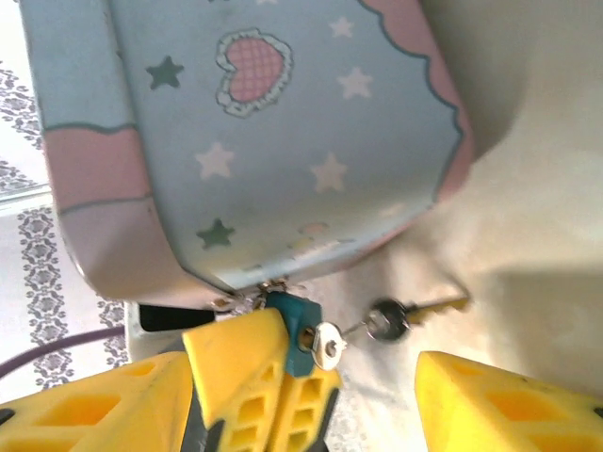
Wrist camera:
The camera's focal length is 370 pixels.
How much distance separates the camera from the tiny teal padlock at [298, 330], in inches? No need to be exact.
~5 in

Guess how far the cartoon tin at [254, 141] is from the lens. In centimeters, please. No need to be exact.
~7 cm

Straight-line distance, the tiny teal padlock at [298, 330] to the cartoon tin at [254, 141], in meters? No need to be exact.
~0.07 m

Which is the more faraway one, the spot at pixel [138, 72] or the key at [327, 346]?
the key at [327, 346]

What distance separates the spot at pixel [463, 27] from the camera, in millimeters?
~79 mm

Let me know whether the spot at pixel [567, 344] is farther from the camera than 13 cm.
no

